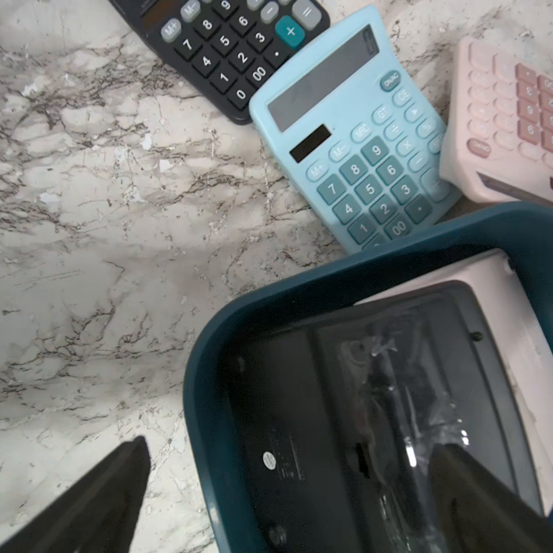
In a mirror-image copy of this picture, where would the pink calculator seen at (512,154) be relative to the black calculator seen at (226,43): right or left? -> left
Between the pink calculator seen at (512,154) and the keys-up blue calculator seen at (352,129), which would min() with key set to pixel x return, the pink calculator seen at (512,154) or the keys-up blue calculator seen at (352,129)? -> the keys-up blue calculator
If the image were flipped only top to bottom, which side of the keys-up blue calculator seen at (352,129) would the black calculator seen at (226,43) be on, right or left? -> left
Printing this photo line by line beginning at the top, would the black calculator seen at (226,43) start printing later than the keys-up blue calculator seen at (352,129)? -> no
Starting a slow downward pan at the top of the picture, which would a viewer see before the other: the keys-up blue calculator seen at (352,129) or the black calculator seen at (226,43)? -> the black calculator
